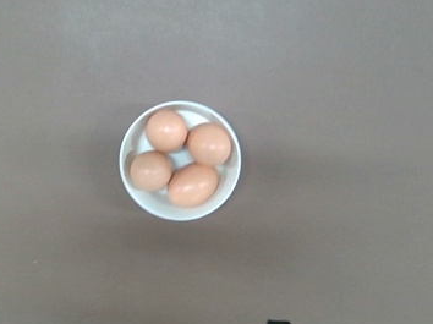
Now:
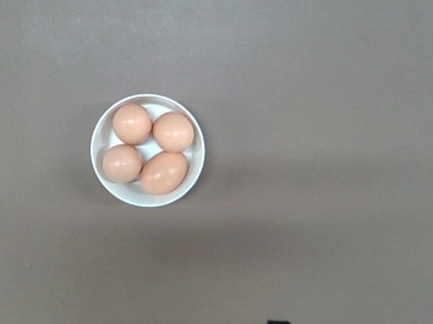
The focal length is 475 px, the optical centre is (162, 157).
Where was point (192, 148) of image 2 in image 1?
[226, 163]
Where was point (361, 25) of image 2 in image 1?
[417, 53]
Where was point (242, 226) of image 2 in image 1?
[265, 248]
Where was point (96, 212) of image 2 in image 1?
[114, 216]
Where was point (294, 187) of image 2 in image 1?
[324, 214]
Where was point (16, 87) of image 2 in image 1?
[45, 76]
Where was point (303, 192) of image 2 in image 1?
[333, 220]
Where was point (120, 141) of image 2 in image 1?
[151, 147]
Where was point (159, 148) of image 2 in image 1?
[191, 159]
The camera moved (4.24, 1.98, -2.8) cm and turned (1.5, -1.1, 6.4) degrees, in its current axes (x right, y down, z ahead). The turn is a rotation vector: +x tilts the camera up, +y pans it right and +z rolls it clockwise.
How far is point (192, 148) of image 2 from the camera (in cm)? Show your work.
Match in image 1: (226, 163)
Lens distortion: small
With the camera's turn undone = (226, 163) rotated by (-1.5, 1.1, -6.4) degrees = (236, 168)
Shift in x = 236 - 192 = 44 px
Pixels from centre = 236 - 162 = 74 px
Depth = (focal length × move right - pixels from centre × move ahead) / shift = (475 × 4.24 - 74 × (-2.8)) / 44 = (2014 - (-207.2)) / 44 = 2221.2 / 44 = 50.5 cm
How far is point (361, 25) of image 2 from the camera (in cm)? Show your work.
Match in image 1: (417, 53)
Lens distortion: small
With the camera's turn undone = (417, 53) rotated by (-1.5, 1.1, -6.4) degrees = (415, 37)
Shift in x = 415 - 361 = 54 px
Pixels from centre = 415 - 162 = 253 px
Depth = (focal length × move right - pixels from centre × move ahead) / shift = (475 × 4.24 - 253 × (-2.8)) / 54 = (2014 - (-708.4)) / 54 = 2722.4 / 54 = 50.4 cm
